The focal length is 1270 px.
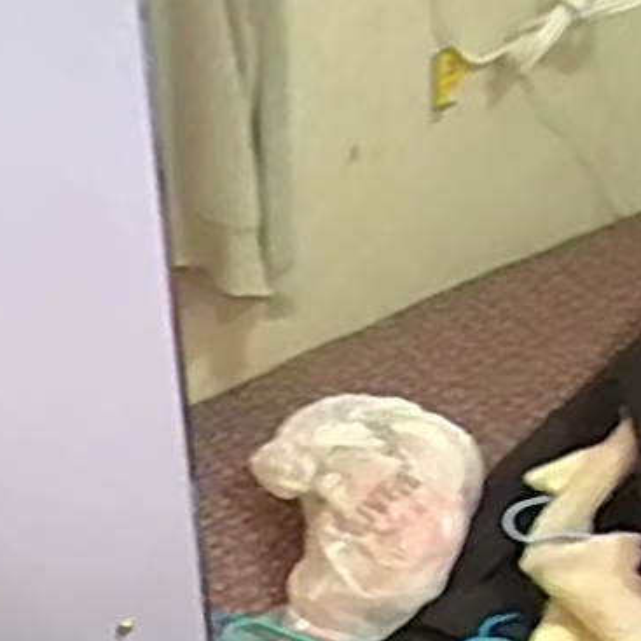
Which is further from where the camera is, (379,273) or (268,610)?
(379,273)

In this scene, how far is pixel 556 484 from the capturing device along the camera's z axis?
135.6 cm

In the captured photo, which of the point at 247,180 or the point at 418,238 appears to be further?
the point at 418,238

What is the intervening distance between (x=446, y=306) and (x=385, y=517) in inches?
22.25

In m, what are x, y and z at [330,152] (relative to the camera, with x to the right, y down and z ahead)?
(0.011, -0.203, 1.619)

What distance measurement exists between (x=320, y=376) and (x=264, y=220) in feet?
1.055

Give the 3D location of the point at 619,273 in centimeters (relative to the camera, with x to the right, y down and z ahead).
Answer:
(40.4, -6.0, 179.1)

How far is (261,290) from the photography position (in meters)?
1.384

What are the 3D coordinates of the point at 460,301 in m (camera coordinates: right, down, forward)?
(0.190, -0.024, 1.789)

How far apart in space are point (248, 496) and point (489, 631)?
1.148ft

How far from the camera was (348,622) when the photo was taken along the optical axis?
4.129ft

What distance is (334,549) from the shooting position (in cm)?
126.0

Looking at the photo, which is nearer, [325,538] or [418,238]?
[325,538]

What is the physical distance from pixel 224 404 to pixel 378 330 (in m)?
0.253

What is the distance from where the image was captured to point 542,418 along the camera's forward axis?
1.559 meters

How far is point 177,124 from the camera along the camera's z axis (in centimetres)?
129.1

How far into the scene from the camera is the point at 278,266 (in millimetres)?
1430

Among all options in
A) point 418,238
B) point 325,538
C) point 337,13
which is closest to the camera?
point 325,538

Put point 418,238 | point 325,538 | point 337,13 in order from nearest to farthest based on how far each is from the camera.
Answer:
point 325,538
point 337,13
point 418,238

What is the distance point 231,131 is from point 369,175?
1.276ft

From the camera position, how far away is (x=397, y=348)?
1.687 metres

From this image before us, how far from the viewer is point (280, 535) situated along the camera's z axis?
57.92 inches
